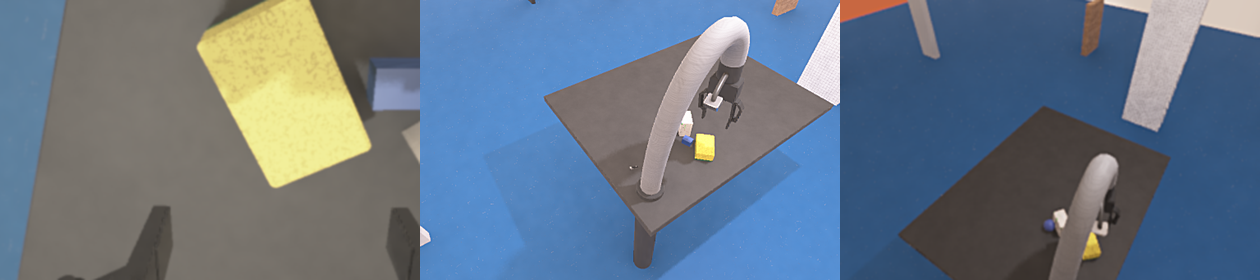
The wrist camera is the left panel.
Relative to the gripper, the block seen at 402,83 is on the right.
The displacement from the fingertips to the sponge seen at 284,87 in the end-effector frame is 0.006 m right, 0.020 m up and 0.100 m forward.
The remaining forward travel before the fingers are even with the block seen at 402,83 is 0.114 m.
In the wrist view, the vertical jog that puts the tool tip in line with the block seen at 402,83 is 0.017 m up.
